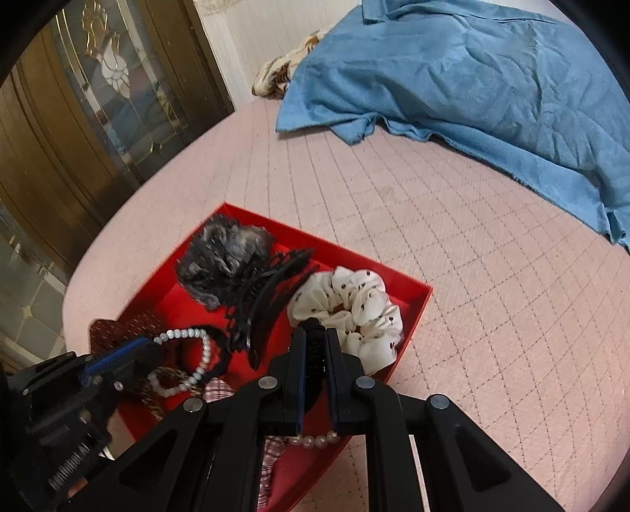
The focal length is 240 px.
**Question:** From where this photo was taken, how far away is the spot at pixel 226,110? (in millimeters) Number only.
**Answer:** 879

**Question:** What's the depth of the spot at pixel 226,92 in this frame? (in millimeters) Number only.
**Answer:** 819

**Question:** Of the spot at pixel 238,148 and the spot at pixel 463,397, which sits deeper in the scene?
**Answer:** spot at pixel 238,148

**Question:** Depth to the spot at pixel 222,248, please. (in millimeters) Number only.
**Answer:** 182

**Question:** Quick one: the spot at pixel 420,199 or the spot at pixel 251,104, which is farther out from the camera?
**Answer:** spot at pixel 251,104

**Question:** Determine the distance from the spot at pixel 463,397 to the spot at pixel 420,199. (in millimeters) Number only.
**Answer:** 221

